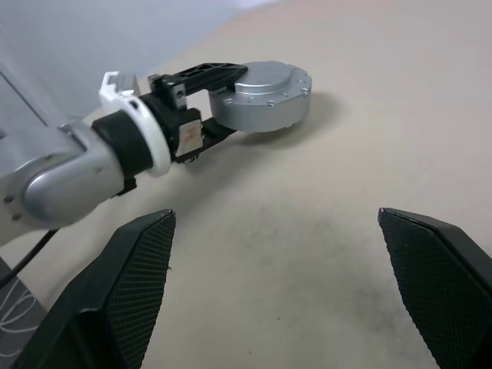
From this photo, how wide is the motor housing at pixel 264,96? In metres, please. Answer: roughly 0.087 metres
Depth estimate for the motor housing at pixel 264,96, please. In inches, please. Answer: I'd say 9.7 inches.
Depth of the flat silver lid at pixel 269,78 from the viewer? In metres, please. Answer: 0.254 metres, roughly.
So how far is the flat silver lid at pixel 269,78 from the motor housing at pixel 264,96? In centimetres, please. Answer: About 2.0 centimetres apart.
